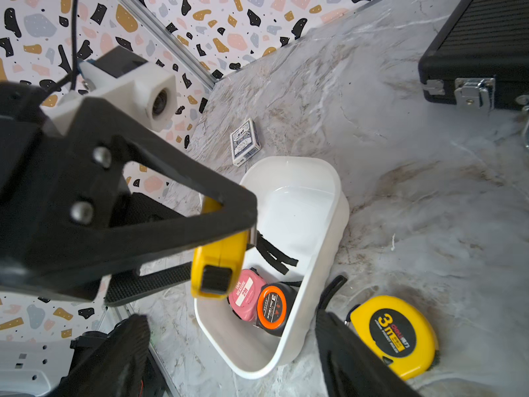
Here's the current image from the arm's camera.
How far is the black case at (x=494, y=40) from where the fingertips are? Answer in cm. About 30.0cm.
